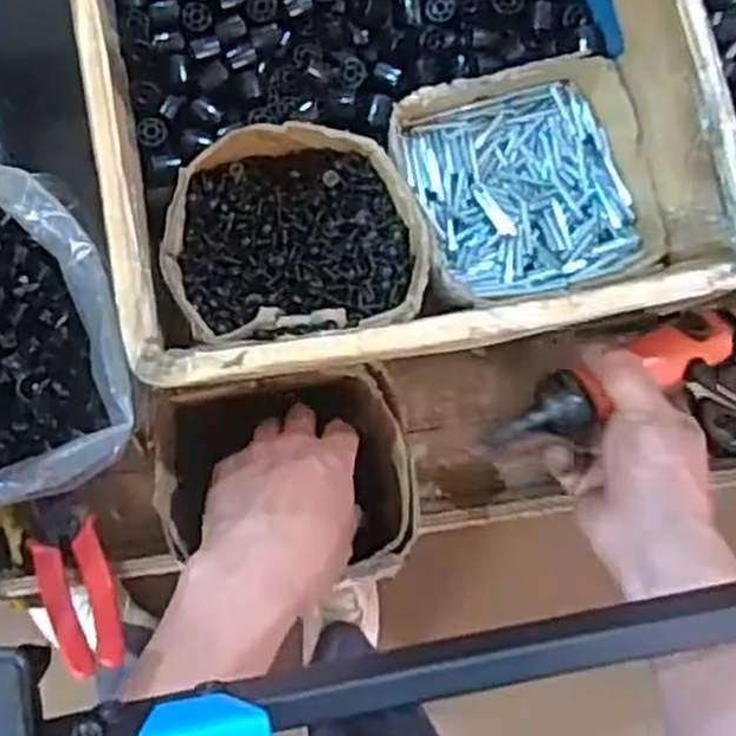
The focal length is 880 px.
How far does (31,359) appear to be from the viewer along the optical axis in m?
0.507

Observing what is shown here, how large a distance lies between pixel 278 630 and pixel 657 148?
35.7cm

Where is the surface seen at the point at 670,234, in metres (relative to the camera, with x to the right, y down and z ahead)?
(0.183, -0.087, 0.570)

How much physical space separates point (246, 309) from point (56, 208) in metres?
0.161

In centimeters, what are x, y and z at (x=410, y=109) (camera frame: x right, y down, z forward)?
(2.7, -16.9, 56.3)

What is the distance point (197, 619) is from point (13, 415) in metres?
0.155

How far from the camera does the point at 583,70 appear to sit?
1.891 ft

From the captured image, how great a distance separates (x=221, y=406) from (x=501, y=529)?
27.54 inches

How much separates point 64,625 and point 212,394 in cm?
18.2

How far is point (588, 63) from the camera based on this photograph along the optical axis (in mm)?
575

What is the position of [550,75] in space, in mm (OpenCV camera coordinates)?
(120, -195, 579)

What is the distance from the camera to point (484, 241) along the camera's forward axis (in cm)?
60.5

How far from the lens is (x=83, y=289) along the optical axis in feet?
1.546

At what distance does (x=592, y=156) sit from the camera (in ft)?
2.020

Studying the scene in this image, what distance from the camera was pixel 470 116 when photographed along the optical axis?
24.09 inches

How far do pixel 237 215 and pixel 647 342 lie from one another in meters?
0.292

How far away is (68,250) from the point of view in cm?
46.6

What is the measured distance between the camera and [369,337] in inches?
18.45
